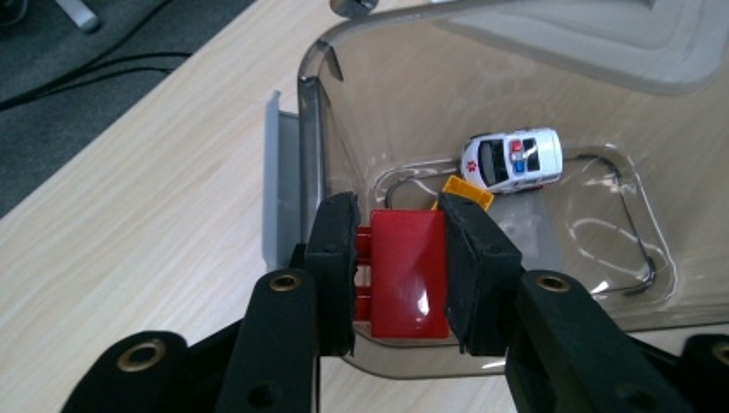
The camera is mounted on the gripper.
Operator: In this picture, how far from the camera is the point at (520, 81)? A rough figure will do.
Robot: around 311mm
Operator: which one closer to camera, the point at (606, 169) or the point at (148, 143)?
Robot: the point at (606, 169)
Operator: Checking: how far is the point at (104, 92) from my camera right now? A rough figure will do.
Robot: around 1210mm
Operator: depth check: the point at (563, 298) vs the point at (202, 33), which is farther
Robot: the point at (202, 33)
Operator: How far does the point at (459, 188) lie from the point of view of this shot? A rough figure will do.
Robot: around 254mm
